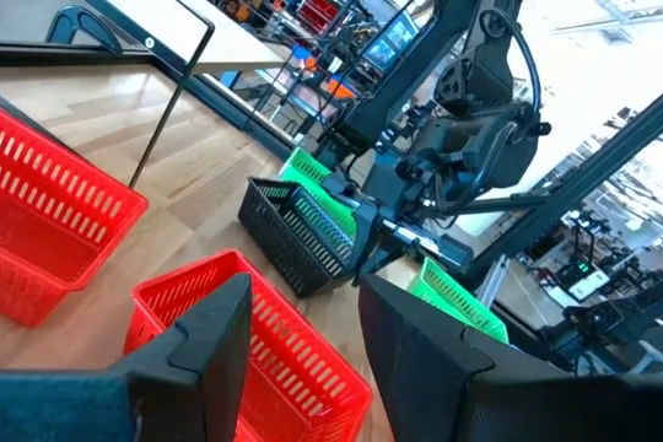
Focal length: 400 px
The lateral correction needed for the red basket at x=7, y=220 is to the left.
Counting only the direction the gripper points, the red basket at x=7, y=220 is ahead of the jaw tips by 16.9 cm.
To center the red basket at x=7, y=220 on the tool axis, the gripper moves 20.3 cm to the left and 3.8 cm down.
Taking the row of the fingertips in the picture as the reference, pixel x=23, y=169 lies above it.
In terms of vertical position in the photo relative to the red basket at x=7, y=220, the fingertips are further down.
